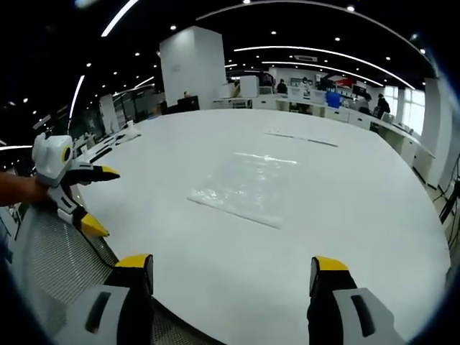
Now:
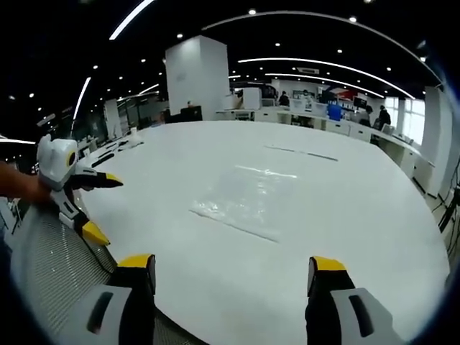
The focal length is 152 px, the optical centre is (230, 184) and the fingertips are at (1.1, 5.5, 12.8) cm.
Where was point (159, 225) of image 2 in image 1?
[157, 215]
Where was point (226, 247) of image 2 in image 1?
[225, 235]
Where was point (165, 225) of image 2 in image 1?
[163, 215]
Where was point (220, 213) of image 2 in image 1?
[218, 201]
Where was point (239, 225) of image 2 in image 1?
[239, 212]
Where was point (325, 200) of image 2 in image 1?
[326, 185]
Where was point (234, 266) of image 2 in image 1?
[234, 254]
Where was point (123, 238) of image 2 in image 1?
[122, 231]
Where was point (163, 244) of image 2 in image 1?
[161, 235]
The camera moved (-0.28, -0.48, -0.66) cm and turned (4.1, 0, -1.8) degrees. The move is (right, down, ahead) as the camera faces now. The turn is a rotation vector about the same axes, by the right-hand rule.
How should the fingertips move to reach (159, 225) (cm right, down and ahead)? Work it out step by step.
Match in image 1: (157, 215)
Lens distortion: small
Without the rotation = (157, 215) rotated by (-4.1, 0, 1.8) degrees = (155, 224)
Parallax in x = 155 - 159 = -4 px, too small to triangulate
Depth ~ 24.6 cm
Right of the camera ~ -12.9 cm
Down from the camera ~ 7.4 cm
Offset = (right, down, depth) - fingertips = (-12.9, 7.4, 24.6) - (1.1, 5.5, 12.8) = (-14.0, 1.9, 11.8) cm
Between the fingers? no
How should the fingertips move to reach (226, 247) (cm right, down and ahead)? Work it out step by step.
Match in image 1: (225, 235)
Lens distortion: small
Without the rotation = (225, 235) rotated by (-4.1, 0, 1.8) degrees = (223, 247)
Parallax in x = 223 - 226 = -3 px, too small to triangulate
Depth ~ 20.5 cm
Right of the camera ~ -0.6 cm
Down from the camera ~ 9.1 cm
Offset = (right, down, depth) - fingertips = (-0.6, 9.1, 20.5) - (1.1, 5.5, 12.8) = (-1.7, 3.6, 7.7) cm
Between the fingers? no
